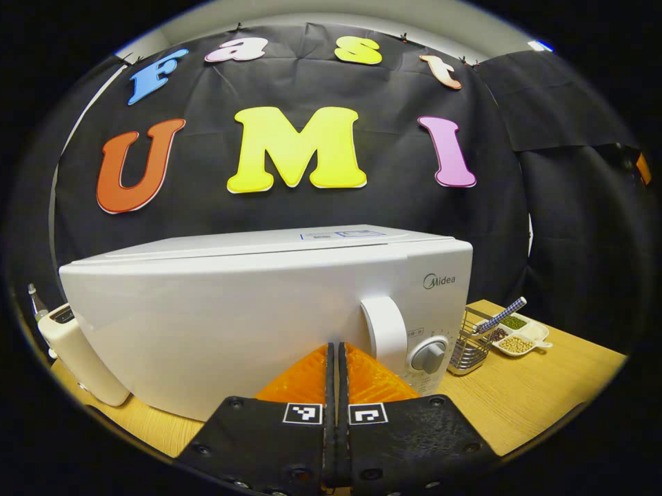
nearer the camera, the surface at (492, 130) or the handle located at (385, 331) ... The handle located at (385, 331)
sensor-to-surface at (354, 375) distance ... 10 centimeters
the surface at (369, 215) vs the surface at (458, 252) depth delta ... 40 centimeters
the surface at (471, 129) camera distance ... 57 centimeters
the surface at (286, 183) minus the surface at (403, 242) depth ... 34 centimeters
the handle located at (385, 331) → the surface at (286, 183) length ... 47 centimeters
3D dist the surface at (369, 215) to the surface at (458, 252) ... 41 centimeters
